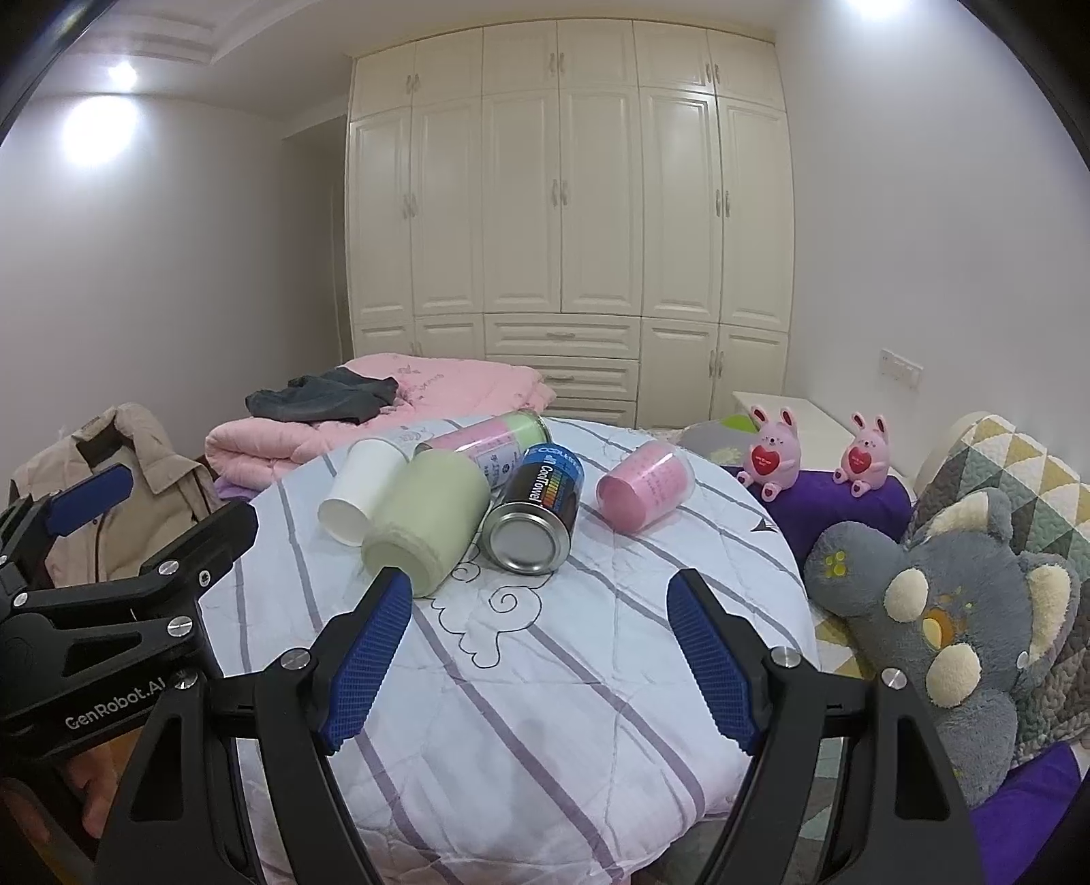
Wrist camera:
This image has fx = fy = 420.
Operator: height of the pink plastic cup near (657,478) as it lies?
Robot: It's 5.5 cm tall.
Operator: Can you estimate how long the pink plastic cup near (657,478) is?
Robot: Best guess, 9.1 cm.
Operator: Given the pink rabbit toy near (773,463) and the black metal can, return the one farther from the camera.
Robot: The pink rabbit toy.
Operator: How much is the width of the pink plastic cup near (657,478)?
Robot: 5.8 cm or so.
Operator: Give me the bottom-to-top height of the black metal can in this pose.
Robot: It's 5.8 cm tall.
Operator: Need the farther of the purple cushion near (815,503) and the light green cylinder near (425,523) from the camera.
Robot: The purple cushion, it's more distant.
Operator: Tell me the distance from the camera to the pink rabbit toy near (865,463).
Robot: Roughly 64.8 cm from the viewpoint.
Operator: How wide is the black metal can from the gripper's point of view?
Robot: I'd put it at 5.6 cm.
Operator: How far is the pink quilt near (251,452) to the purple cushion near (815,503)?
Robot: It comes to 141.8 cm.
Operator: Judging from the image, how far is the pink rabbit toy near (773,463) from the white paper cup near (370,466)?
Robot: It comes to 64.0 cm.
